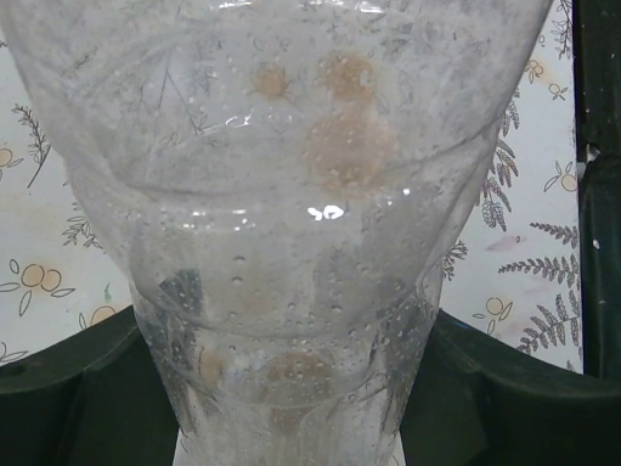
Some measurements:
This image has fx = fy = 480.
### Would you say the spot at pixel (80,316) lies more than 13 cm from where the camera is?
yep

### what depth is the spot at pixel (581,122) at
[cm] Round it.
24 cm

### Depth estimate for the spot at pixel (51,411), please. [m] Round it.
0.06 m

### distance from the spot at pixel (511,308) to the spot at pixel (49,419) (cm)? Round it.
19 cm

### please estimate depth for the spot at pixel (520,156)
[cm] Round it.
23 cm

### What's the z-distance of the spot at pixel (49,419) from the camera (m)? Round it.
0.06 m

